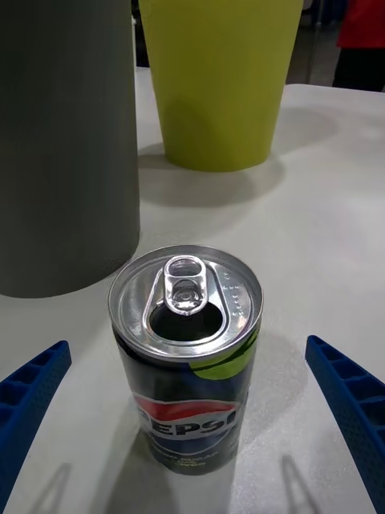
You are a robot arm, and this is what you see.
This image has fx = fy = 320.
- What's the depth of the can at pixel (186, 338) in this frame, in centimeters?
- approx. 9.9 centimeters
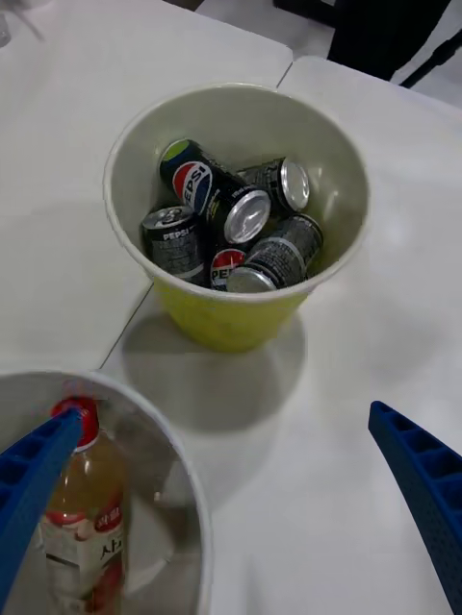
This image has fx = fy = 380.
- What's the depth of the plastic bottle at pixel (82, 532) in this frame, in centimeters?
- approx. 27.7 centimeters
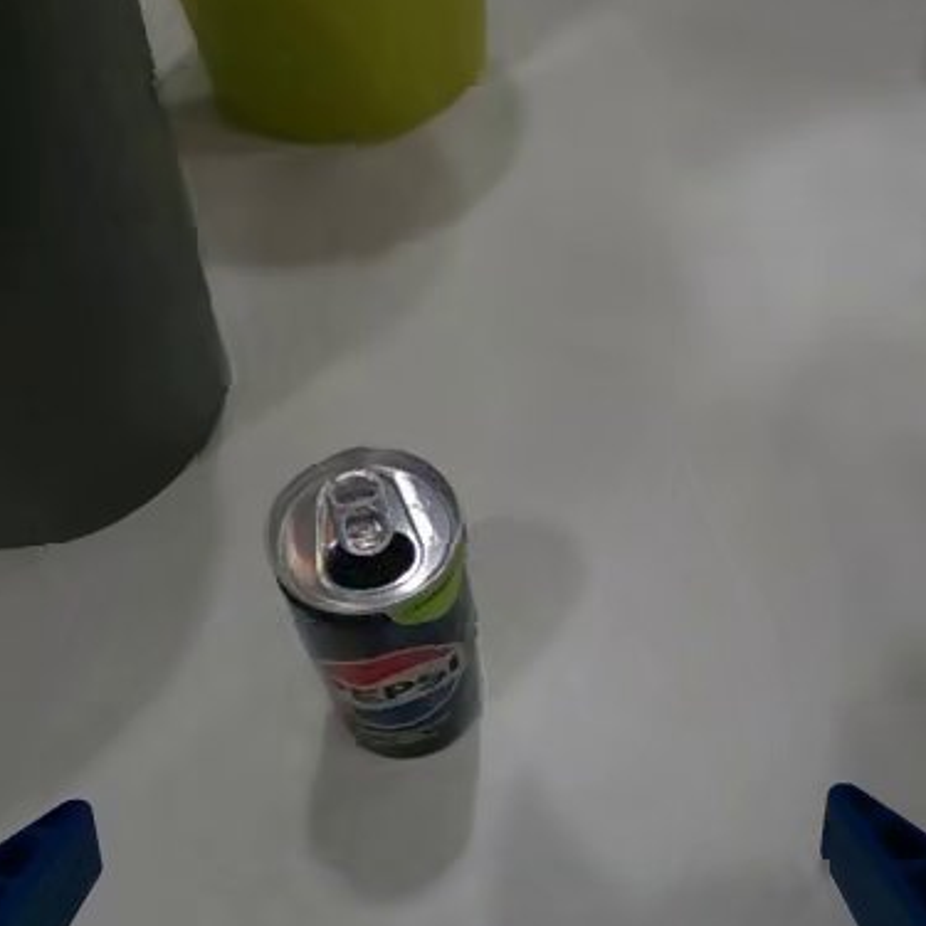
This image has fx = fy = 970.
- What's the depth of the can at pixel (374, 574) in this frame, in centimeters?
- approx. 24.9 centimeters
